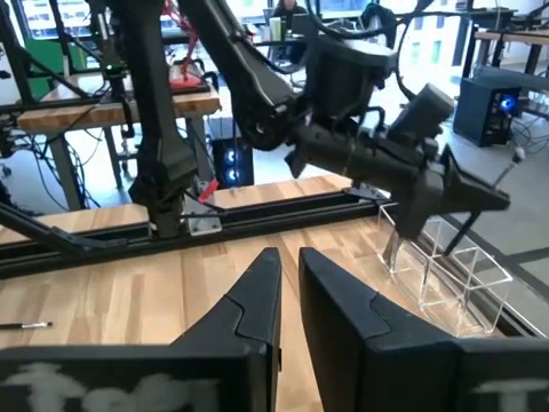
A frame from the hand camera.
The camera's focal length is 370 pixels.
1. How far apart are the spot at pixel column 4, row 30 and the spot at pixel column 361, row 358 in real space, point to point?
175.2 cm
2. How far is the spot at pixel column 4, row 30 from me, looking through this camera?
132.0 cm
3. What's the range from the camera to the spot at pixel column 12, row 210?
50.1 cm
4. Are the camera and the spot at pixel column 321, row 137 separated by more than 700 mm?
No
